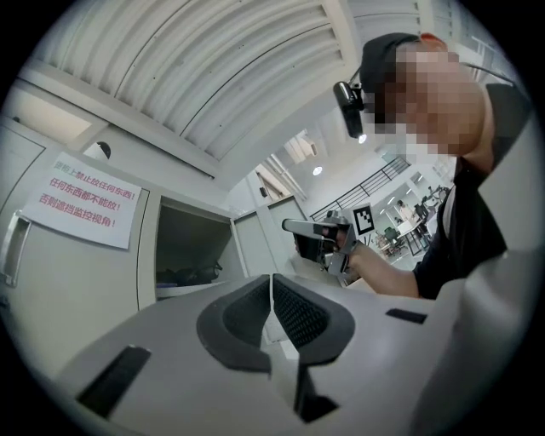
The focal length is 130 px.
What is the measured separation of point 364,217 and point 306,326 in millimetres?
237

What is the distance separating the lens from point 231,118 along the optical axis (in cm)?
100.7

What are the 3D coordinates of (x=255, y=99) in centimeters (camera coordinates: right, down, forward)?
(-15.5, -106.2, 92.0)

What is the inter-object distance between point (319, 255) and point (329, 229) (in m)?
0.060

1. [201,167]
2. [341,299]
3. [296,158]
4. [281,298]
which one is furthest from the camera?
[296,158]

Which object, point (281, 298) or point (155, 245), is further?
point (155, 245)

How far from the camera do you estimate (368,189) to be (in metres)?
5.451

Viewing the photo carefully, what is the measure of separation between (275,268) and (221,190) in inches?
48.16

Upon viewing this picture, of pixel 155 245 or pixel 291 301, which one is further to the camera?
pixel 155 245

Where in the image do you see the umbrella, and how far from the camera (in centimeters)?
[184,277], 29.9 centimeters

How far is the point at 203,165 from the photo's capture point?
44.46 inches

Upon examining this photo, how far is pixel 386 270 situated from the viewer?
213mm

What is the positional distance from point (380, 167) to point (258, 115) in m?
6.982

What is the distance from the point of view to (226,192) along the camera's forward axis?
1.420 m

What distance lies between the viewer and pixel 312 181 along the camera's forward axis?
600.9 centimetres

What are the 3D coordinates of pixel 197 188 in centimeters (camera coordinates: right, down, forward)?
(-66.7, -24.6, 103.7)

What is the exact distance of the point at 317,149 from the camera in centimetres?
446.0

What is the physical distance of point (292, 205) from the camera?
45.4 centimetres
